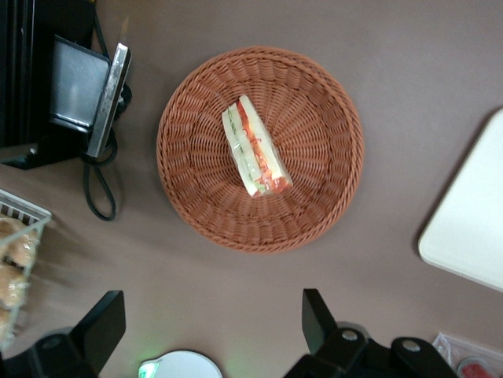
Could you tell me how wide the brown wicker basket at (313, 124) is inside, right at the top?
around 27.3 centimeters
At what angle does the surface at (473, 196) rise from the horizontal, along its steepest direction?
around 1 deg
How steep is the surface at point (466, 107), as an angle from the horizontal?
around 0 deg
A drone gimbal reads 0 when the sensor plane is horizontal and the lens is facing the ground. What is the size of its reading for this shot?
around 16 deg
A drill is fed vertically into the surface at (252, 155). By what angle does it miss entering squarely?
around 45 deg
